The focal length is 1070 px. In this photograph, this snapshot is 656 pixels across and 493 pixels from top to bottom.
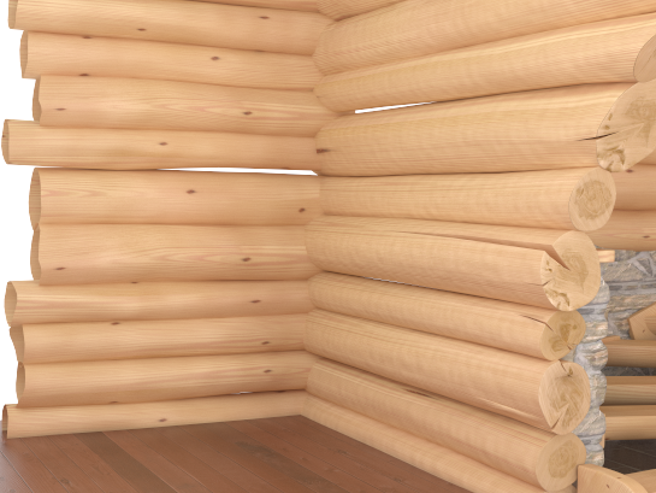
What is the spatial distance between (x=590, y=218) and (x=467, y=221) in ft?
3.67

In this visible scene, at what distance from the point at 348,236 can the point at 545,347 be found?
233 cm

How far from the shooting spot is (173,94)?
26.6 ft

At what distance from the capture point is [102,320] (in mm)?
8086

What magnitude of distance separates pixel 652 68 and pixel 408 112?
236 cm

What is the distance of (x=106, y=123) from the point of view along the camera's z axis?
7968mm

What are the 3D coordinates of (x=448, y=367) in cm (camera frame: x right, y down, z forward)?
(77, 77, 682)

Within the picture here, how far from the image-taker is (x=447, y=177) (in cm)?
717

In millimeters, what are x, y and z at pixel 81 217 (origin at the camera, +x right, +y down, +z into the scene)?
(-1833, -214, 7961)

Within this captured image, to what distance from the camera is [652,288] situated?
8138 millimetres

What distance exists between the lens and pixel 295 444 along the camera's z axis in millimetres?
7733

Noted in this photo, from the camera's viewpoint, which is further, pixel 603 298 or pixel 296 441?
pixel 296 441

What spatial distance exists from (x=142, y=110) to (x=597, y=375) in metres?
3.88

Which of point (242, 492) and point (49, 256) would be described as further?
point (49, 256)

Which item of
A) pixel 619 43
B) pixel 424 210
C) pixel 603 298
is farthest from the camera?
pixel 424 210

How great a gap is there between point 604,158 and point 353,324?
287 centimetres

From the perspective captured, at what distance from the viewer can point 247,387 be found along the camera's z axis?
8.57m

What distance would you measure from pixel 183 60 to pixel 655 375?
434cm

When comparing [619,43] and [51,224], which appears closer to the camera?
[619,43]

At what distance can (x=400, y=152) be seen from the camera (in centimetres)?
751

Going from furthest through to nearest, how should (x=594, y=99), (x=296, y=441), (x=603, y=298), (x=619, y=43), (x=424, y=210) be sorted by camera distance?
(x=296, y=441) > (x=424, y=210) > (x=603, y=298) > (x=594, y=99) > (x=619, y=43)

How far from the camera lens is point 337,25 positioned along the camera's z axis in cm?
833

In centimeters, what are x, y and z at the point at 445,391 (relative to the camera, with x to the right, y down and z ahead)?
(77, 94, 692)
